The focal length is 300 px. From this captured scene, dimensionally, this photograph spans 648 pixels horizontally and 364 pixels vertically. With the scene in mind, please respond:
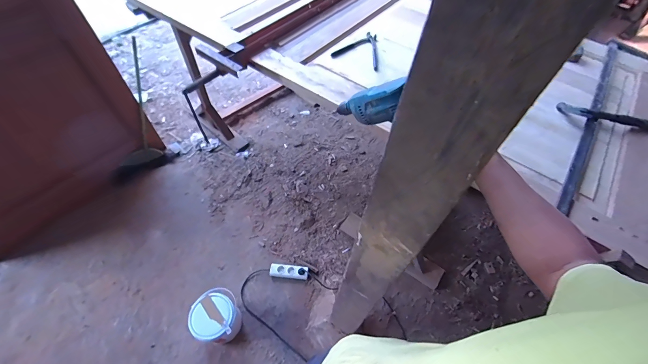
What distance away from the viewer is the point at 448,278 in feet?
4.820

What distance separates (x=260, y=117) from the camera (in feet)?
6.835

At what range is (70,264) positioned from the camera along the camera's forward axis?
1519 mm

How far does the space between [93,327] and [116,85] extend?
1167 mm

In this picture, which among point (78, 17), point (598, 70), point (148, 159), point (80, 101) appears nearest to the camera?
point (598, 70)

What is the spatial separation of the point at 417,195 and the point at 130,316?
1538 millimetres

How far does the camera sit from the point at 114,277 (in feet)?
4.890

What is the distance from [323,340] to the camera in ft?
4.378

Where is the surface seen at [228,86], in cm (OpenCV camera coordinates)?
(-72.3, -72.6, 227.3)

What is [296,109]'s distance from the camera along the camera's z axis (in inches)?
84.45

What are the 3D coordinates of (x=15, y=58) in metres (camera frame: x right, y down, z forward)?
(-1.302, -0.525, 1.272)

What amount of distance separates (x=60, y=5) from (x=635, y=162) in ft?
7.157

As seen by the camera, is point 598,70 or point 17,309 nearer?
point 598,70

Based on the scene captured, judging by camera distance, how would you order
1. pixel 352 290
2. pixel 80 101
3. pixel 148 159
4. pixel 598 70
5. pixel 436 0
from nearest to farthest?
pixel 436 0
pixel 352 290
pixel 598 70
pixel 80 101
pixel 148 159

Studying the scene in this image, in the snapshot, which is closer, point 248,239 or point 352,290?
point 352,290

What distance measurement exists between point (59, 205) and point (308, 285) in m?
1.340

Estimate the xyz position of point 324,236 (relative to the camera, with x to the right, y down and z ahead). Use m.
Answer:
(0.001, 0.292, 1.597)

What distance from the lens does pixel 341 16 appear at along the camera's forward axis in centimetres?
127.6

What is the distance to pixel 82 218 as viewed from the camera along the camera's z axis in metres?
1.603

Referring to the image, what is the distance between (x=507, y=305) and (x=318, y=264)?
90.8 centimetres

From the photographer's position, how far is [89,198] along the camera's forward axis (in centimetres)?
163.1

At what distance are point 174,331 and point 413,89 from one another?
4.953 ft

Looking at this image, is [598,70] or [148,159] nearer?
[598,70]
